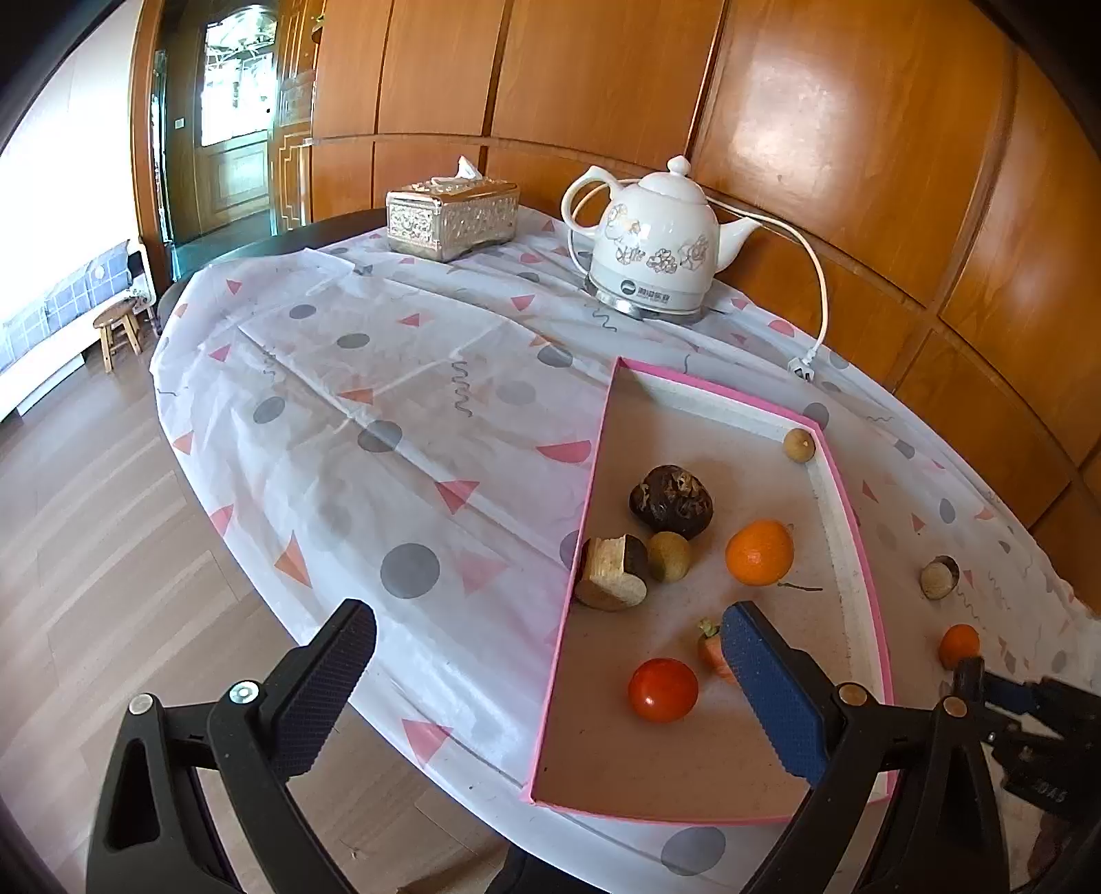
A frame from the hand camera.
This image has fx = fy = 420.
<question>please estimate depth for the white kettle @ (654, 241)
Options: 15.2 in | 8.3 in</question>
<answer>15.2 in</answer>
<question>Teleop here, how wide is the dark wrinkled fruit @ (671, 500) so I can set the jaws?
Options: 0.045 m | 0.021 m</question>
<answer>0.045 m</answer>
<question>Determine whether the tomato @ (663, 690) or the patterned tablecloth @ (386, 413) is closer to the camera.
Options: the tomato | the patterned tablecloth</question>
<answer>the tomato</answer>
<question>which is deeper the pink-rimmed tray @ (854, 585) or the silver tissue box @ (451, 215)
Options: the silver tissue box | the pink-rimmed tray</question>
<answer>the silver tissue box</answer>
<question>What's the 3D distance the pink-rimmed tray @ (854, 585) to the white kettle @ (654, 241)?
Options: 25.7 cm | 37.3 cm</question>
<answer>37.3 cm</answer>
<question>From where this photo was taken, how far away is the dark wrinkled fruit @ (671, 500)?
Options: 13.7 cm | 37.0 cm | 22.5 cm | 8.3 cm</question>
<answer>22.5 cm</answer>
